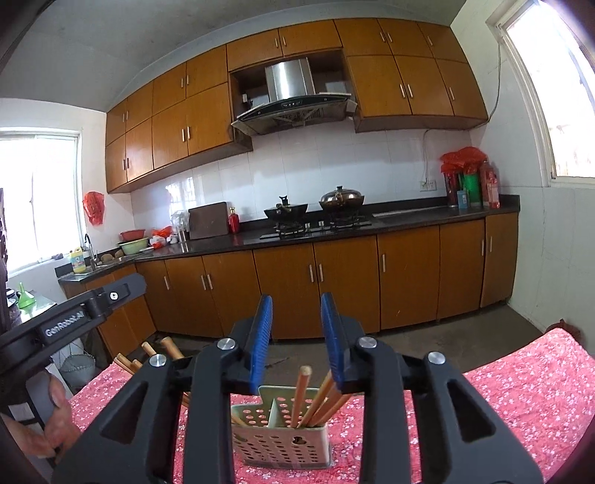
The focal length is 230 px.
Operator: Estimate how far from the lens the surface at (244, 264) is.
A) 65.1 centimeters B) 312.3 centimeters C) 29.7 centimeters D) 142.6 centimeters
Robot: D
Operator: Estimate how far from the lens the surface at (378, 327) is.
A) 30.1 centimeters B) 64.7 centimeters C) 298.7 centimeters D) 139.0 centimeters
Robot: D
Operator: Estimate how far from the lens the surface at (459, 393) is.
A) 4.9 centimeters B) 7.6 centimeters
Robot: A
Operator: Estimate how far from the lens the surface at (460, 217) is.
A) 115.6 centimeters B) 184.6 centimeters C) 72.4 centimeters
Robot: A
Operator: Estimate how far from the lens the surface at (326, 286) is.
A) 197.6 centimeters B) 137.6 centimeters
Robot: B
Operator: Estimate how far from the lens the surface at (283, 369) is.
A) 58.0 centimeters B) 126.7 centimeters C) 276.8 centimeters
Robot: B
